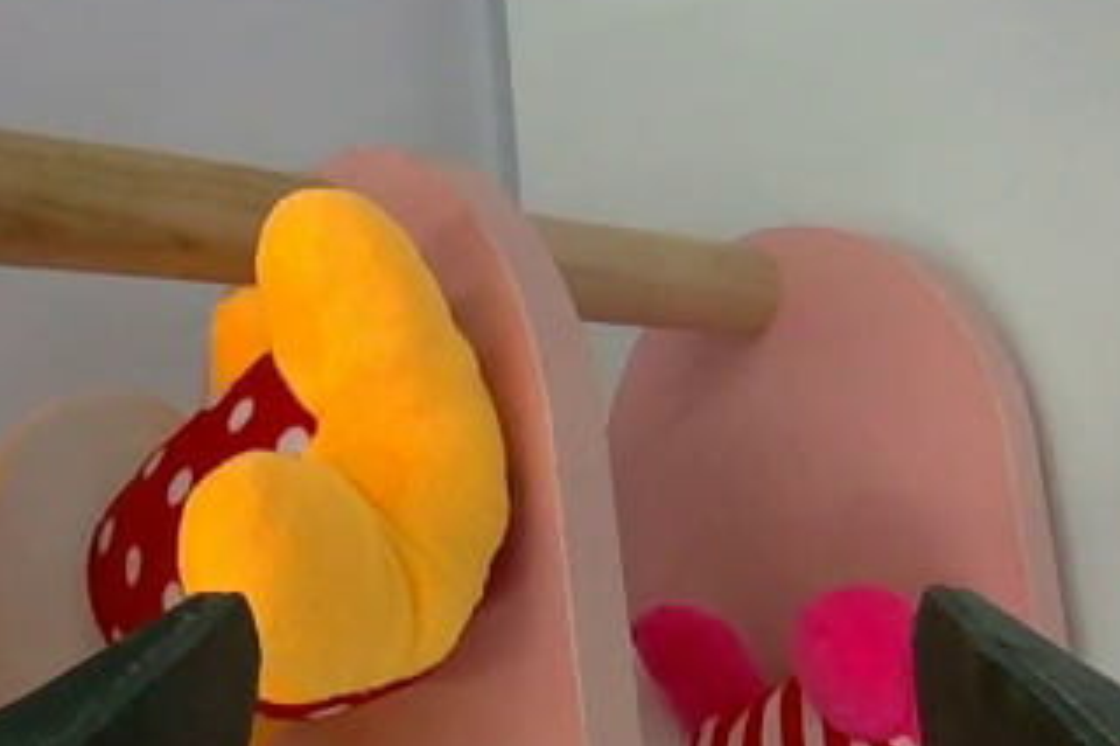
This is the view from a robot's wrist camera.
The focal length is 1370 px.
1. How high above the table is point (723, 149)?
0.0 cm
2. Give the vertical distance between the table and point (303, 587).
25.4 cm
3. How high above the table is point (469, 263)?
19.2 cm
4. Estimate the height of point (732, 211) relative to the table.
0.0 cm
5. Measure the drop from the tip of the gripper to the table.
26.8 cm
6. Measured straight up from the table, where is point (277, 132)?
10.5 cm
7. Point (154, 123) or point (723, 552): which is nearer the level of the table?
point (723, 552)
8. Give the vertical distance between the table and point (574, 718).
19.1 cm
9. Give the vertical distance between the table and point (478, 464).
20.9 cm
